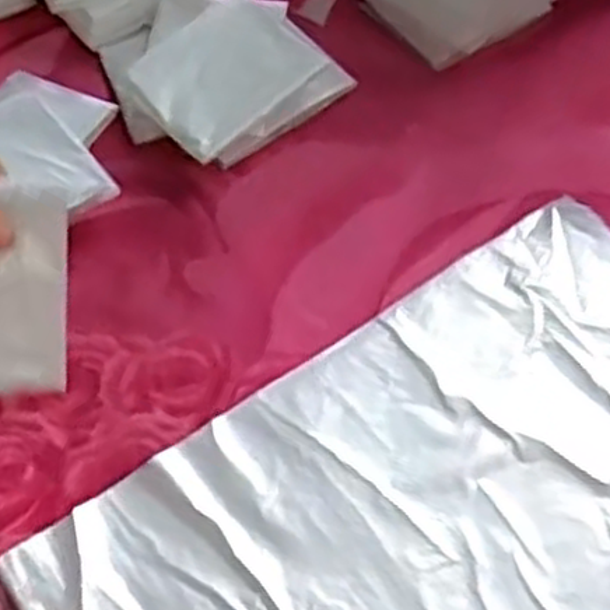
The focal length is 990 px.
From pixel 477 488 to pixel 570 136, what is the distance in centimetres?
18.6

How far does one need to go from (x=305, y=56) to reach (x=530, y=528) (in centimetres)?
23.3

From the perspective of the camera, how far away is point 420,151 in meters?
0.468

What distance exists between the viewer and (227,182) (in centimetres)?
45.4

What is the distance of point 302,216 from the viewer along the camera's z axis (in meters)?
0.445

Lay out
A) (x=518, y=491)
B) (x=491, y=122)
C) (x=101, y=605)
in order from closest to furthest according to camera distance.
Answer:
(x=101, y=605), (x=518, y=491), (x=491, y=122)

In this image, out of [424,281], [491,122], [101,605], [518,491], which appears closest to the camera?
[101,605]

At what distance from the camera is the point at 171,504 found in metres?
0.373

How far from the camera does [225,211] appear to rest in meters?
0.446

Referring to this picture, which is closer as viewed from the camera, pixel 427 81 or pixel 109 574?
pixel 109 574

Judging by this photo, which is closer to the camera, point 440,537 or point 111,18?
point 440,537

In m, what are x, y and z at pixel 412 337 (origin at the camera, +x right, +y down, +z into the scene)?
(0.044, 0.013, 0.417)

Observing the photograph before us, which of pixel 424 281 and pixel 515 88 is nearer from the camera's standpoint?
pixel 424 281

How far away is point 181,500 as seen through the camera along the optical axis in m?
0.373

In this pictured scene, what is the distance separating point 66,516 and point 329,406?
0.360 ft

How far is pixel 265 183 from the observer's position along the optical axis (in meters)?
0.453

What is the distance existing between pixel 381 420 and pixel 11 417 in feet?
0.478

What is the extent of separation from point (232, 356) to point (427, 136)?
14.9 cm

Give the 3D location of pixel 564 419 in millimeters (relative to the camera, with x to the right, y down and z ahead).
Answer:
(103, 45, 403)

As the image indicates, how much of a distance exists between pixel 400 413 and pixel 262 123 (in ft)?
0.496

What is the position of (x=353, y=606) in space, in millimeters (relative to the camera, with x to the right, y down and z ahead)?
(17, 107, 360)

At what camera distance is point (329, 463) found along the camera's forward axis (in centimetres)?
38.6

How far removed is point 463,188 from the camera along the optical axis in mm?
458
